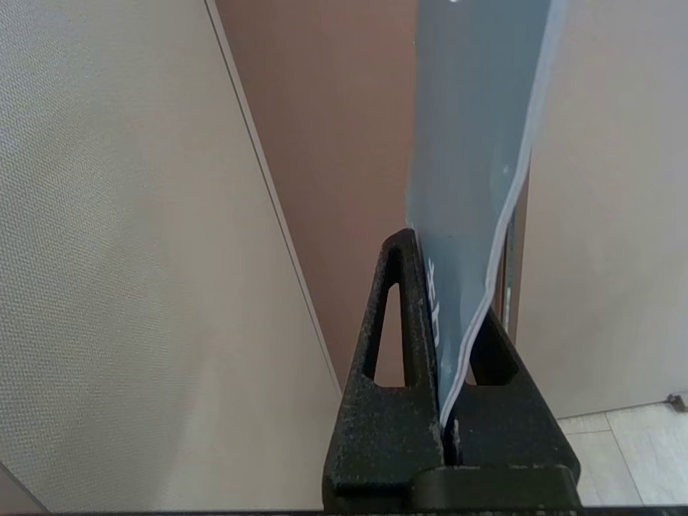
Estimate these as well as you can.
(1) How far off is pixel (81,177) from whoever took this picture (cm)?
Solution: 23.6 cm
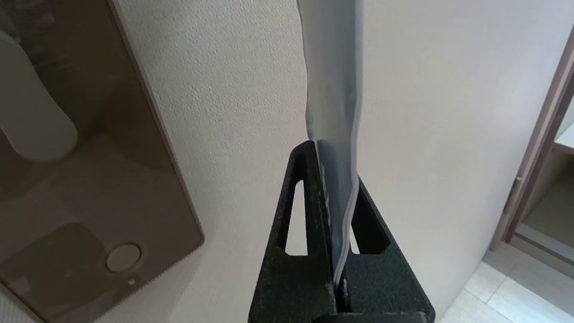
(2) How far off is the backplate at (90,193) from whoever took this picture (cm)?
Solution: 15.9 cm
